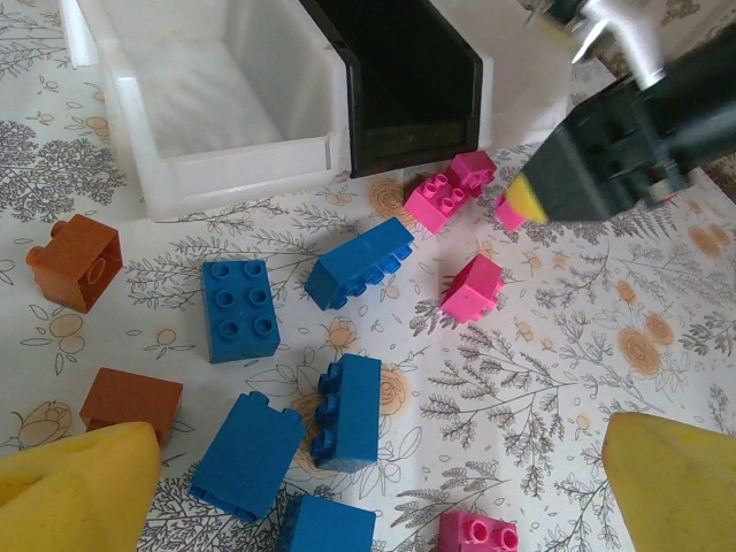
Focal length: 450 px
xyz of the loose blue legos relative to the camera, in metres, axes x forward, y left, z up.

(0.176, 0.049, -0.070)

